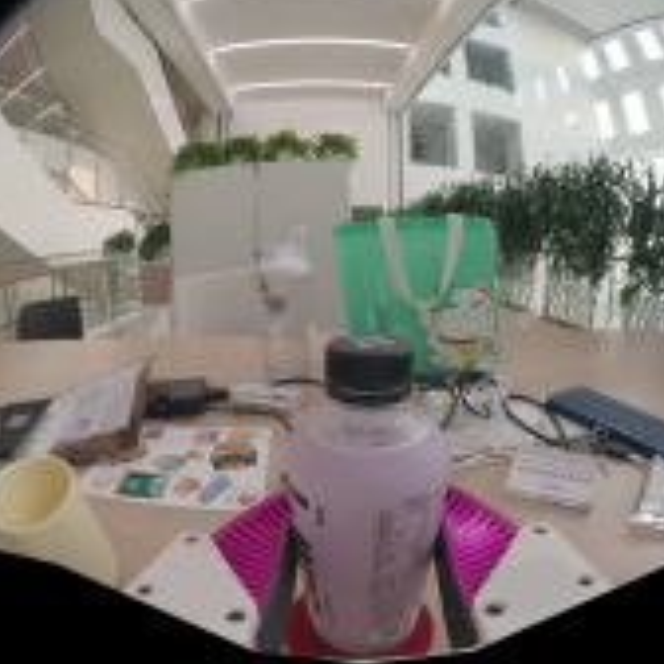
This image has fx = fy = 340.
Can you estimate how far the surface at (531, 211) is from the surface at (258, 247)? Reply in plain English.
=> The 3D distance between the surface at (258, 247) and the surface at (531, 211) comes to 243 centimeters.
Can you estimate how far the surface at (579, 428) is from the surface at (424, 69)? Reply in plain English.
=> The 3D distance between the surface at (424, 69) and the surface at (579, 428) comes to 687 centimeters.
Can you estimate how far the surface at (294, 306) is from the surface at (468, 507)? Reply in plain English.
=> The 3D distance between the surface at (468, 507) and the surface at (294, 306) comes to 42 centimeters.
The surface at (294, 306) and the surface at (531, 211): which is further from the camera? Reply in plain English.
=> Of the two, the surface at (294, 306) and the surface at (531, 211), the farther is the surface at (531, 211).
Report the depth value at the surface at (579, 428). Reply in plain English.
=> The estimated depth of the surface at (579, 428) from the camera is 35 centimeters.
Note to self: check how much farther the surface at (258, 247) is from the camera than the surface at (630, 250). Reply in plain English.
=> How much farther the surface at (258, 247) is than the surface at (630, 250) from the camera: 110 centimeters.
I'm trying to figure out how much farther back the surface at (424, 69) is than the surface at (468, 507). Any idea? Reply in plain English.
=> With the surface at (468, 507) set to zero depth, the surface at (424, 69) sits at 472 centimeters.
